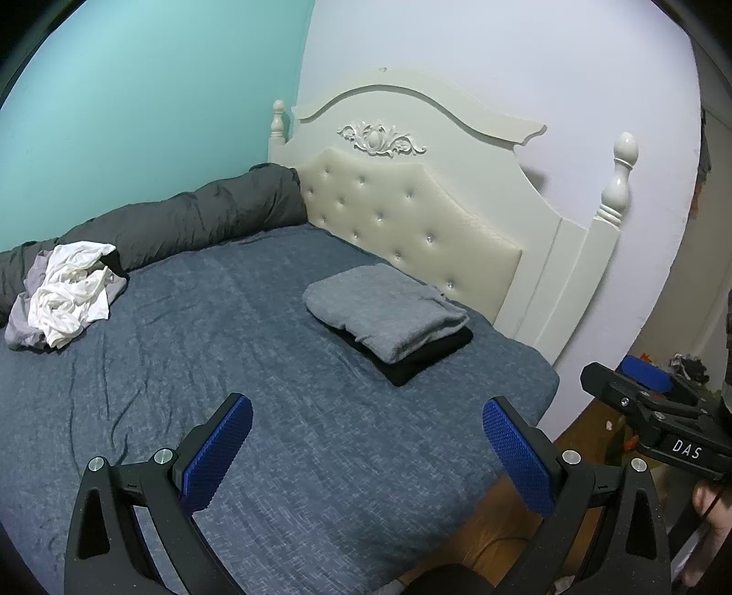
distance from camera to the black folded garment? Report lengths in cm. 53.1
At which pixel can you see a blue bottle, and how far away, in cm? blue bottle not found
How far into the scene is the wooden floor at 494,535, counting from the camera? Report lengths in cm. 62.1
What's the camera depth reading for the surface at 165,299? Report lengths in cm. 63.8
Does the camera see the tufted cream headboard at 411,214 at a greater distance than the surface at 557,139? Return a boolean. true
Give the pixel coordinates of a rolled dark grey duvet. 183,214
